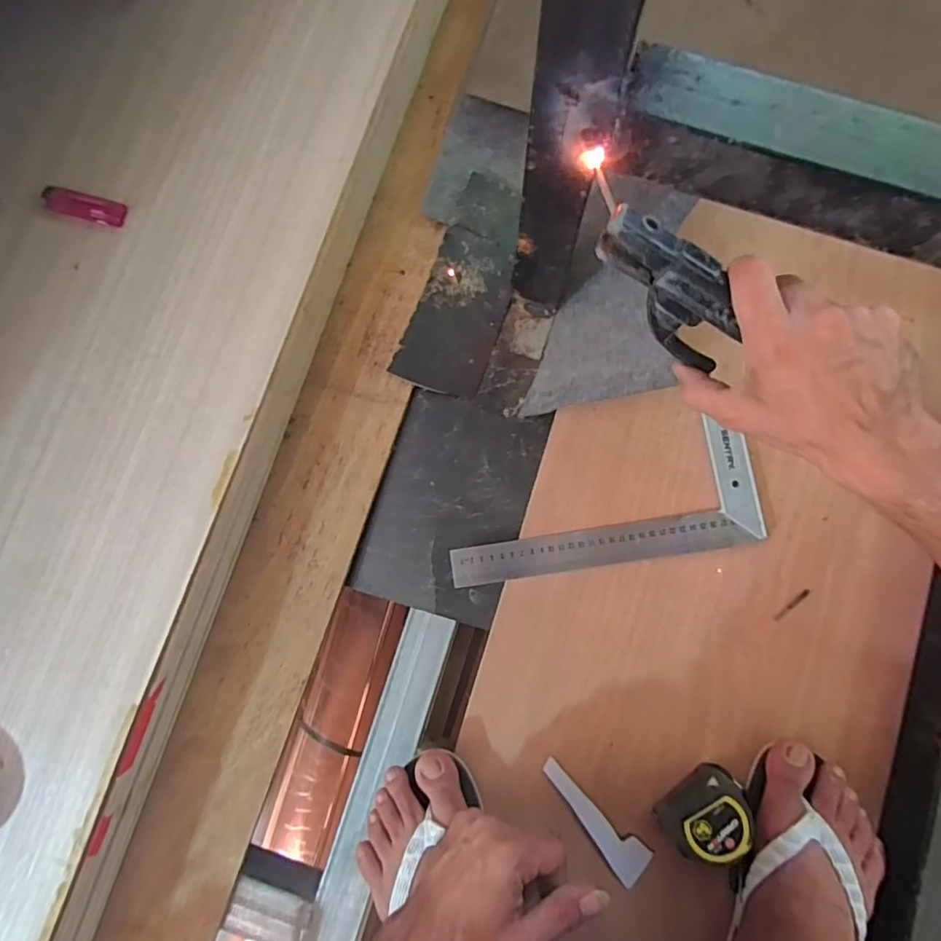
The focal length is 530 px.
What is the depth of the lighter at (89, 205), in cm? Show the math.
Opposite edges: (40, 196), (126, 218)
Actual size ≈ 8.5 cm
Size in the image = √((126 - 40)² + (218 - 196)²) = 89 px
Depth = focal length · actual size / size in the image = 530 · 8.5 / 89 = 50.6 cm
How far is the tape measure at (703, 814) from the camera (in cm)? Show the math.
Opposite edges: (678, 782), (745, 857)
Actual size ≈ 9.1 cm
Size in the image = √((745 - 678)² + (857 - 782)²) = 101 px
Depth = focal length · actual size / size in the image = 530 · 9.1 / 101 = 47.8 cm
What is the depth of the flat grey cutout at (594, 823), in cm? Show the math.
Opposite edges: (543, 768), (645, 871)
Actual size ≈ 13.4 cm
Size in the image = √((645 - 543)² + (871 - 768)²) = 145 px
Depth = focal length · actual size / size in the image = 530 · 13.4 / 145 = 49.0 cm
